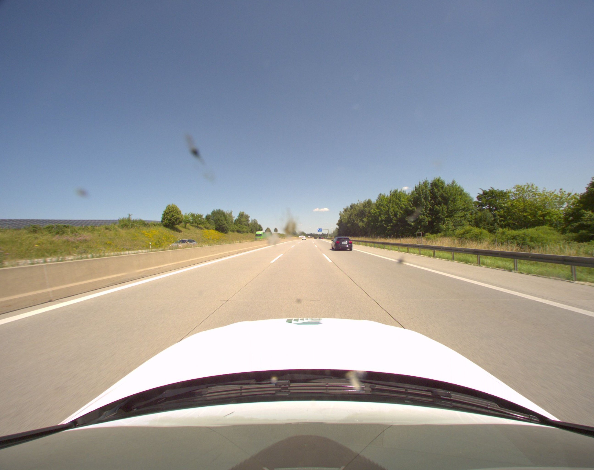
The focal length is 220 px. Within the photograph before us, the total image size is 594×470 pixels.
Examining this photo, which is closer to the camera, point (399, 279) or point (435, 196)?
point (399, 279)

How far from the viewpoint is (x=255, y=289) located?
21.0ft

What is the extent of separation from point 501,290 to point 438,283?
4.82ft

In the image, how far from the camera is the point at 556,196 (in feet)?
113

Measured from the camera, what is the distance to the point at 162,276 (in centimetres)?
866

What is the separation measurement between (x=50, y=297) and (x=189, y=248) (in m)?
7.28

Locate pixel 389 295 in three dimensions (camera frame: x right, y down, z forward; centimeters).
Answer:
(228, 156, 573)

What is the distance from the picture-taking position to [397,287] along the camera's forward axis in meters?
6.41

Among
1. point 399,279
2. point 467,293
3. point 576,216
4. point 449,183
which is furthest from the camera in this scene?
point 449,183

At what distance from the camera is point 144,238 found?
44.6 metres

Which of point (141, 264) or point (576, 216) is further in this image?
point (576, 216)

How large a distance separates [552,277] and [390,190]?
50836mm

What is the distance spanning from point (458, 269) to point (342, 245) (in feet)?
38.2

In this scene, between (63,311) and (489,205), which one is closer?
(63,311)

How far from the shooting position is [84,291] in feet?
20.4

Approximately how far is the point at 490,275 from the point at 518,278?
74 centimetres

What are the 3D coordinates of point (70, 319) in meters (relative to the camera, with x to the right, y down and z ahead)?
(-4.32, 1.59, 4.17)

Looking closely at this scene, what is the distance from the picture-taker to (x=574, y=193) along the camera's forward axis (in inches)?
1257

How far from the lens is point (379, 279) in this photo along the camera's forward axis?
25.5 ft

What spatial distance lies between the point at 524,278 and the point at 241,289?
936 centimetres

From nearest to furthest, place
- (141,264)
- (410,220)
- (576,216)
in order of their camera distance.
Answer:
(141,264) → (576,216) → (410,220)

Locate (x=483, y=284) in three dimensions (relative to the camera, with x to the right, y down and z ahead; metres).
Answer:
(5.55, 1.52, 6.76)

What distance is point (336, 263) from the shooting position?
40.0 ft
